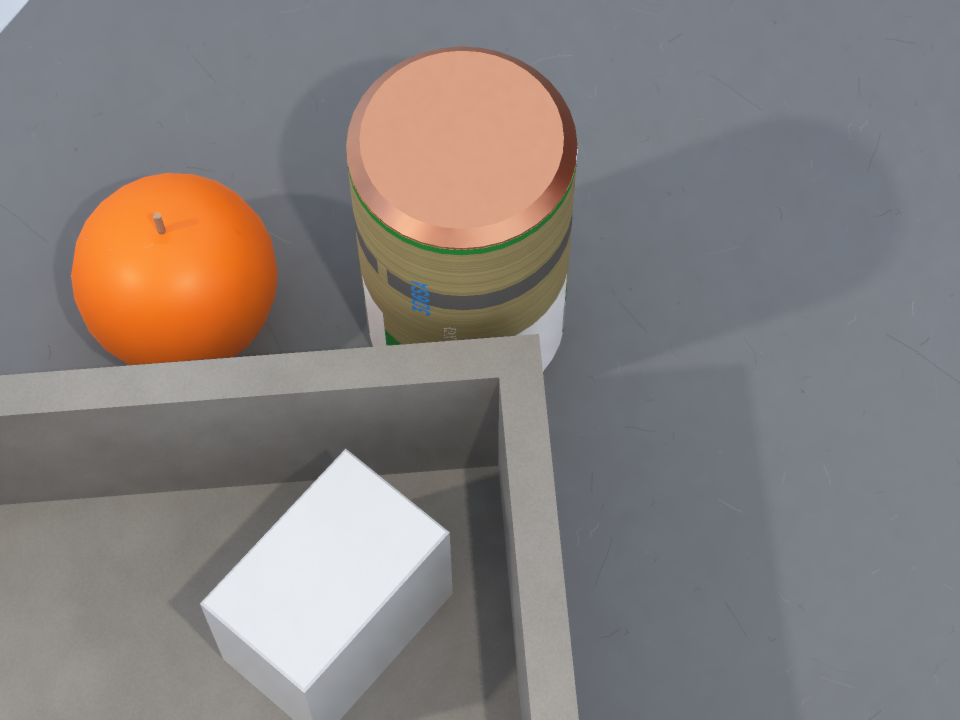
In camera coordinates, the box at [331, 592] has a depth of 0.600 m.
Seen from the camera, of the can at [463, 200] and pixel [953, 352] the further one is pixel [953, 352].
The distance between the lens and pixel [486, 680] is 0.650 m.
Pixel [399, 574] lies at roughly 0.602 m from the camera.
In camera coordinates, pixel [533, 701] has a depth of 0.574 m.
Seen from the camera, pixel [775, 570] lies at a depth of 0.668 m.
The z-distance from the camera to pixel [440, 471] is 0.679 m.
